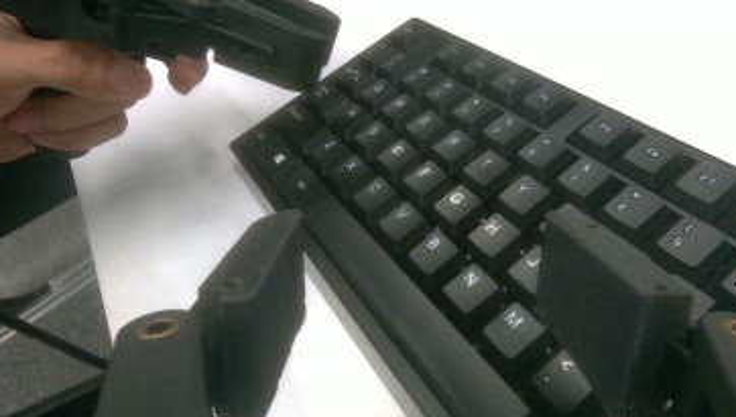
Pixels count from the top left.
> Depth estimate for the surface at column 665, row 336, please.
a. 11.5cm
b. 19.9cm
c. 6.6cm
c
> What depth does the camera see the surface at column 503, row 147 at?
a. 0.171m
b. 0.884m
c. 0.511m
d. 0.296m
a
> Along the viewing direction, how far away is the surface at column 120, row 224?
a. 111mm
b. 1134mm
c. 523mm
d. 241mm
d
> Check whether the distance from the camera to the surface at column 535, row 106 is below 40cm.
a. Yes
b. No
a
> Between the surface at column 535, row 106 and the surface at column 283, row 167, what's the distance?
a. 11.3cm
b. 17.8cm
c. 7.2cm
a
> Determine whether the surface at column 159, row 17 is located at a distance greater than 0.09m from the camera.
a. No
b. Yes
b
